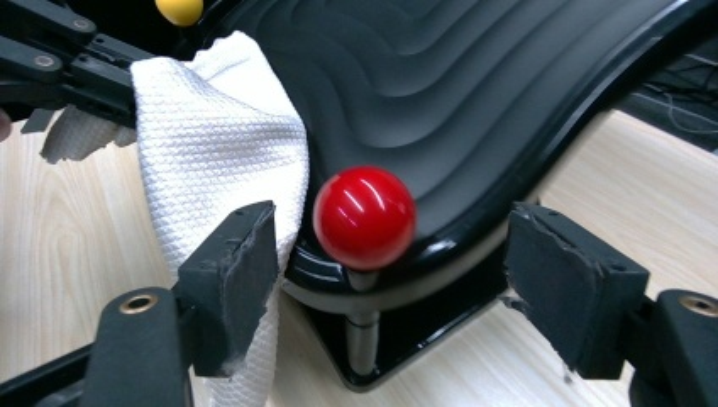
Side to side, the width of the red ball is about 0.031 m.
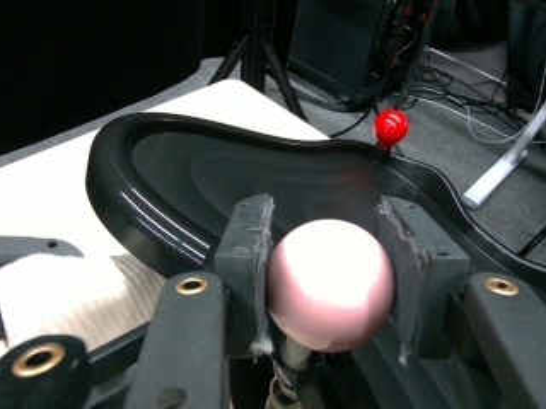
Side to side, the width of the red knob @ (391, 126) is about 0.029 m.
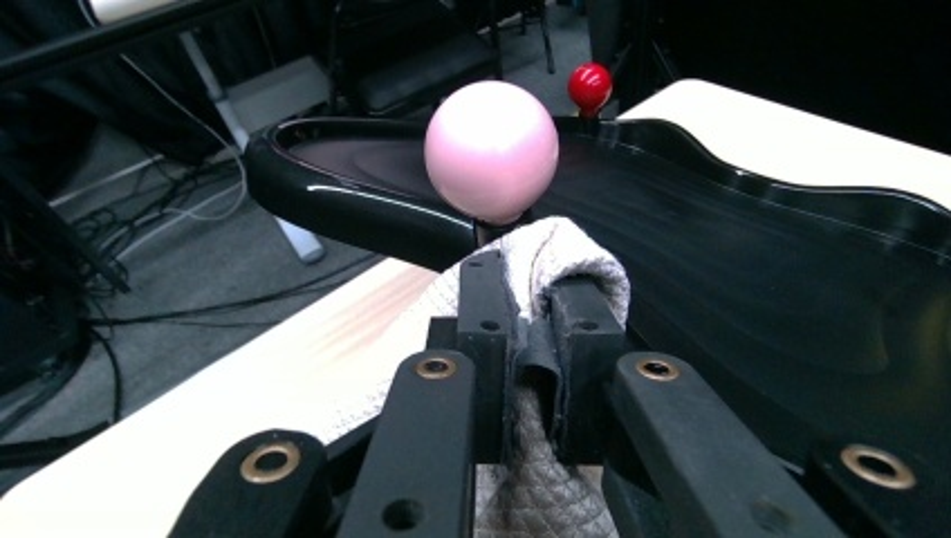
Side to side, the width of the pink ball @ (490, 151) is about 0.029 m.
